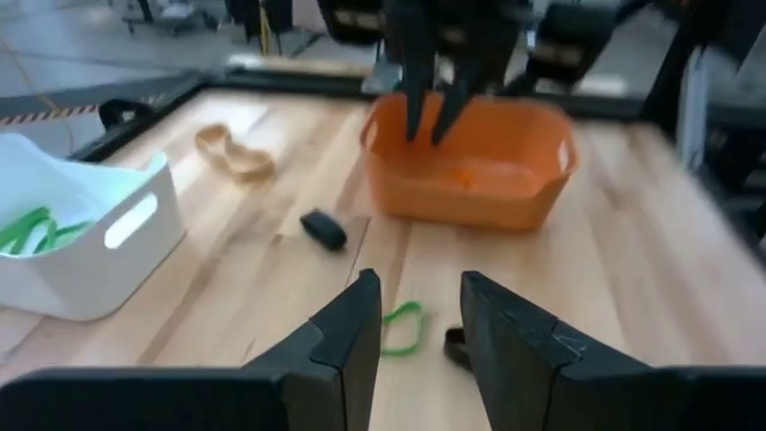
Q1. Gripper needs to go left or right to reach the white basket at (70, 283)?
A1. Left.

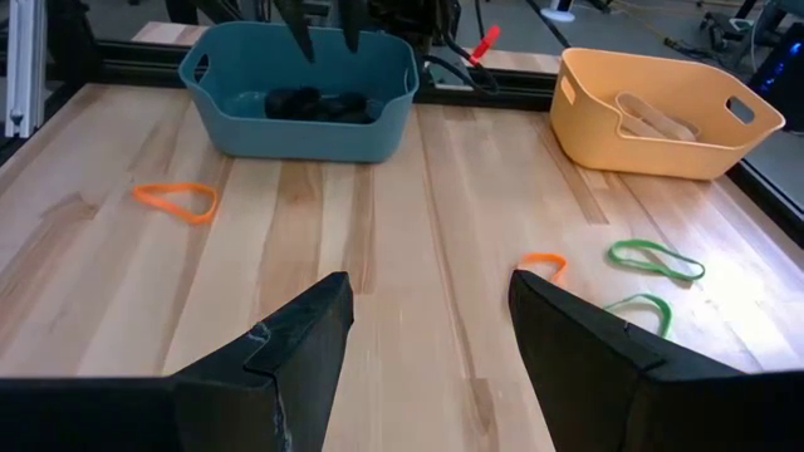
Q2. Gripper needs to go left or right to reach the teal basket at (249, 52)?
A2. Left.

